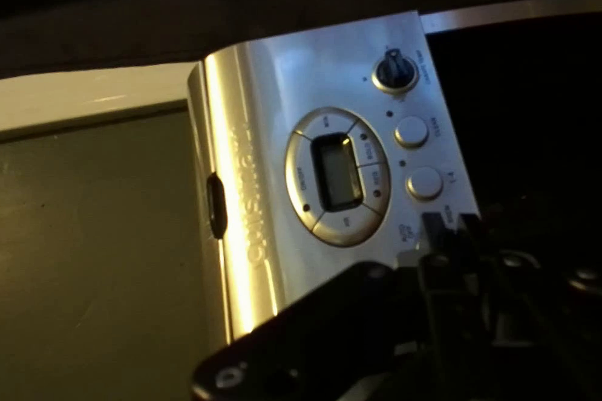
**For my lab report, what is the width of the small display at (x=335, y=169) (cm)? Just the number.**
1.8

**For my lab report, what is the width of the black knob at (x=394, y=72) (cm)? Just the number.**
1.7

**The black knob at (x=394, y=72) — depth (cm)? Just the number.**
20.4

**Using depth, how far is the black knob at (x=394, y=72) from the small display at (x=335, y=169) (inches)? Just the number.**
2.1

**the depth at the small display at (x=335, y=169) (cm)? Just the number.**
19.6

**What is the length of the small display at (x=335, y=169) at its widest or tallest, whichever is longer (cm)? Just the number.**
3.4

